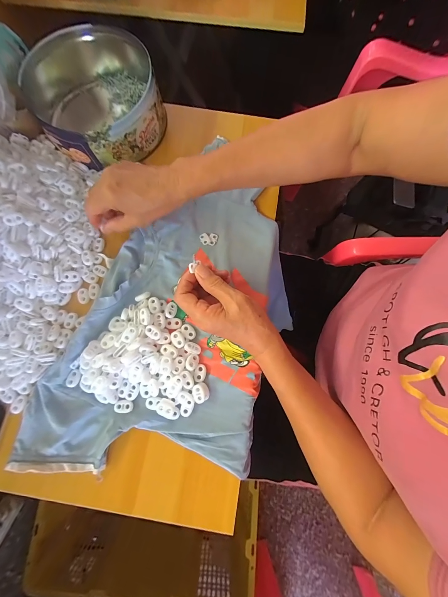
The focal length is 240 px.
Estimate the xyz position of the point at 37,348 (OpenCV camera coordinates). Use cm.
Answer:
(-24.0, 6.4, 31.4)

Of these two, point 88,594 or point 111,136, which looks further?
point 88,594

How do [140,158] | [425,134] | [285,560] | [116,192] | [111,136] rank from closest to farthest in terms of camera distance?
[425,134] → [116,192] → [111,136] → [140,158] → [285,560]

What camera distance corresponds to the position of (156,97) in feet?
1.19

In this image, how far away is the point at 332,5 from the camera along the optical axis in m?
0.60

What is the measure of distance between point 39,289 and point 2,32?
1.308 ft

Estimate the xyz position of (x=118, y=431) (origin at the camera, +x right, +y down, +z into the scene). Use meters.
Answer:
(-0.127, 0.160, 0.293)

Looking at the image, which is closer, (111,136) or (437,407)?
(437,407)

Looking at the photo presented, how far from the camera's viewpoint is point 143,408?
0.31m

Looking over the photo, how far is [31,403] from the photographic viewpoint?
30.7cm

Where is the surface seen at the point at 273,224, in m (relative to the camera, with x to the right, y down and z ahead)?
(0.074, -0.111, 0.368)

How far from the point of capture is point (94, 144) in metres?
0.34

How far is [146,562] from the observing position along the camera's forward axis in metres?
0.56

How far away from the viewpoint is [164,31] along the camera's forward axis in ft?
2.00

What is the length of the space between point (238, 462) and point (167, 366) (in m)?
0.14

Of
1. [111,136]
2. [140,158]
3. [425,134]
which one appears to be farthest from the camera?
[140,158]

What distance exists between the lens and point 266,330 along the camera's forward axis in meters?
0.28

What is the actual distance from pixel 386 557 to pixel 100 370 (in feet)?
1.14

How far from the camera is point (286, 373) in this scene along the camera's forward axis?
0.28 m

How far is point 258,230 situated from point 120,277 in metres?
0.21

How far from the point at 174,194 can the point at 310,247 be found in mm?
720

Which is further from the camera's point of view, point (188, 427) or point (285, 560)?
point (285, 560)

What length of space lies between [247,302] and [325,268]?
0.29 meters
